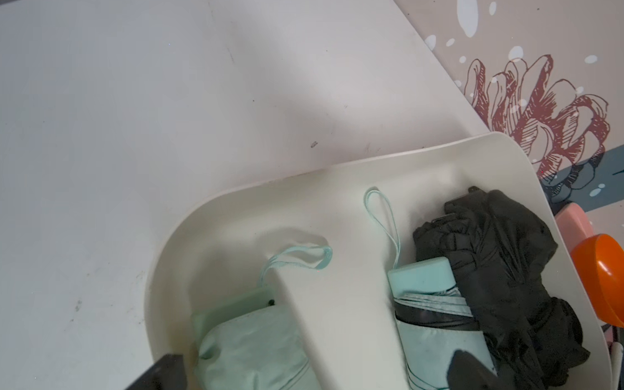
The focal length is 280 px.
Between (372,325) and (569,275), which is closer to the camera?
(372,325)

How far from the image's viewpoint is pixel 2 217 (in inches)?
6.42

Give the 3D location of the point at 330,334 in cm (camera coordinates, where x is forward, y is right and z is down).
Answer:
(22.4, 1.5, 10.6)

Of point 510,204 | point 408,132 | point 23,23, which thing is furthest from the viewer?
point 408,132

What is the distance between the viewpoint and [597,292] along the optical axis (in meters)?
0.333

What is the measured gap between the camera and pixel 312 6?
0.333 m

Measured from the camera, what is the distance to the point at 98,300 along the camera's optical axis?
170mm

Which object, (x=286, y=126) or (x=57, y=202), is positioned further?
(x=286, y=126)

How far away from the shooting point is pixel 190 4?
0.261m

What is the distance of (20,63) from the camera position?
0.623 feet

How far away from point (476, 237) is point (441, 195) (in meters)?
0.096

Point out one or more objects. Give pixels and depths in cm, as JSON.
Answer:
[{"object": "mint umbrella", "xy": [259, 377], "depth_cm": 14.5}]

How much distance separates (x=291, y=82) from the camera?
0.286 meters

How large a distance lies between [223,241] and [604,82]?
1.678 feet

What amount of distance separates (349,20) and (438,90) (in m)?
0.153

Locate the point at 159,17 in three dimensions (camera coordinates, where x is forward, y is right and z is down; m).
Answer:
(0.243, -0.128, -0.139)

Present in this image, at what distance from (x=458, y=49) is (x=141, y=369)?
528 mm

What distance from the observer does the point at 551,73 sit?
39.5cm
